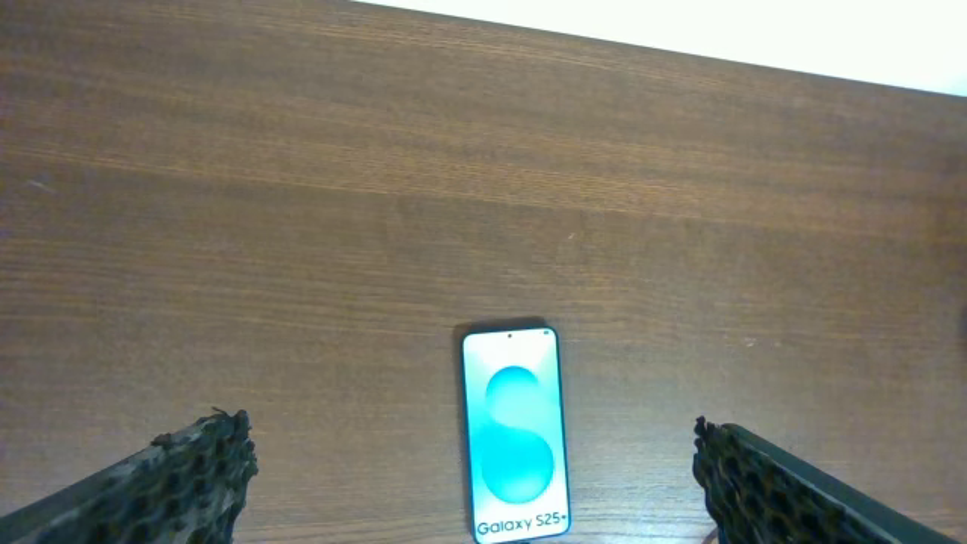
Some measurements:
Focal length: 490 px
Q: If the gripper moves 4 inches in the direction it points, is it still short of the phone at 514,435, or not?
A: yep
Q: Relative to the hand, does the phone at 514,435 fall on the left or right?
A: Easy: right.
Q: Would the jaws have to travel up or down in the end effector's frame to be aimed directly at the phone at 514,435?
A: It's down in the gripper's frame.
